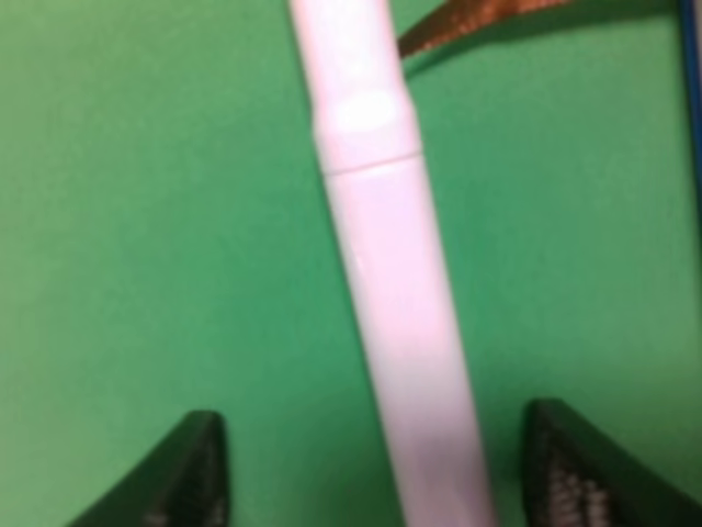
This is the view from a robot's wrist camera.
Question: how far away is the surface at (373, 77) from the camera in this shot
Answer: 10 centimeters

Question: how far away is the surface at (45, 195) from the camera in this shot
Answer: 11 centimeters

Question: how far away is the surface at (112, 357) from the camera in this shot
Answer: 12 centimeters

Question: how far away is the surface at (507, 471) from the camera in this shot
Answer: 13 centimeters

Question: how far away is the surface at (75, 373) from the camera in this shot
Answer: 12 centimeters

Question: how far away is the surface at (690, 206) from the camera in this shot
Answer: 12 centimeters

